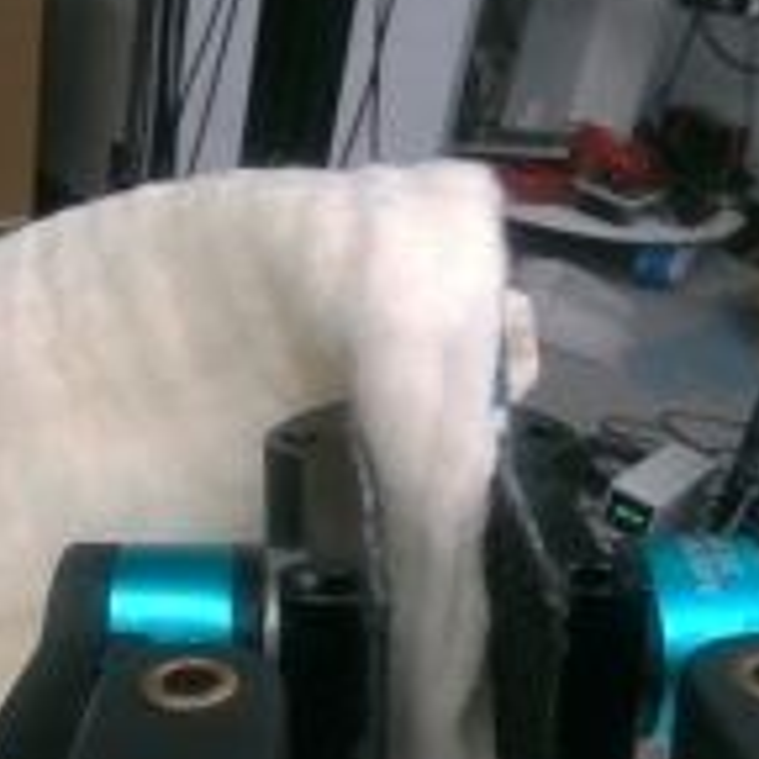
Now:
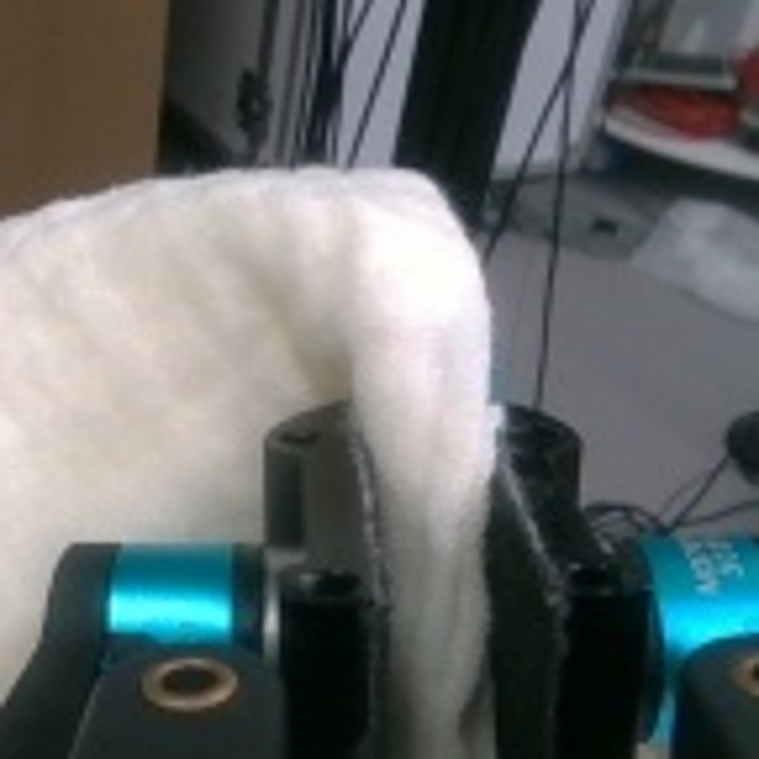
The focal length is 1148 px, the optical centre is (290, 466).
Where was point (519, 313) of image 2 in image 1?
hidden
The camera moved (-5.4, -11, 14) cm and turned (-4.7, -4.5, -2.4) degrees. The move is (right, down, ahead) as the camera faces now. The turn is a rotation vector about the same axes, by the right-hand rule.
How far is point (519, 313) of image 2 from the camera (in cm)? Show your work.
Same point in image 1: hidden, so can't triangulate
Depth by eye ≈ 204.5 cm
